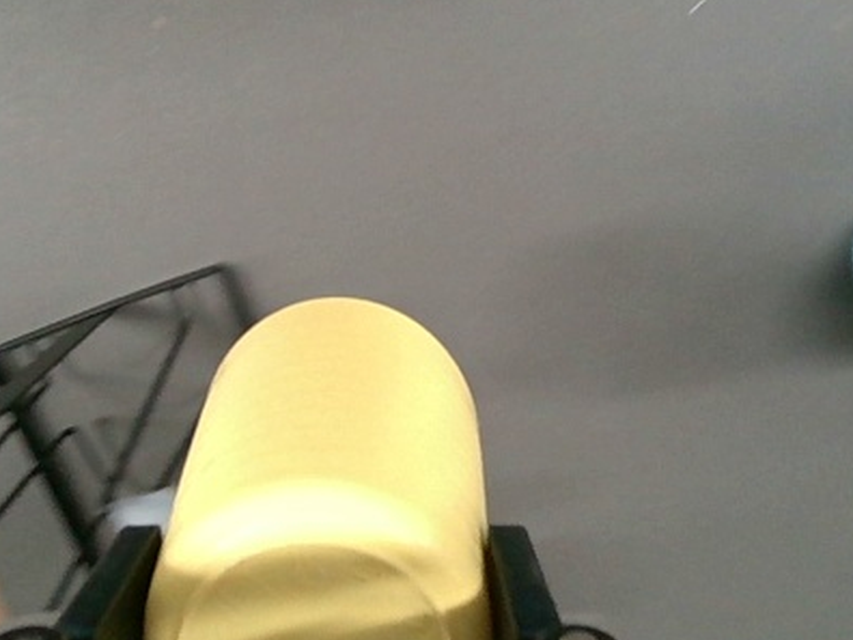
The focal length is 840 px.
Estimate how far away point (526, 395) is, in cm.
41.3
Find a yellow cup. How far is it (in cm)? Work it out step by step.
Position in the image: (319, 613)
Endpoints: (162, 547), (483, 547)
Size in the image = 483 - 162 = 321 px
Actual size: about 5.5 cm
Depth = focal length * actual size / size in the image = 840 * 5.5 / 321 = 14.4 cm
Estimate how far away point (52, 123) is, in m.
0.39
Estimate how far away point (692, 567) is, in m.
0.43
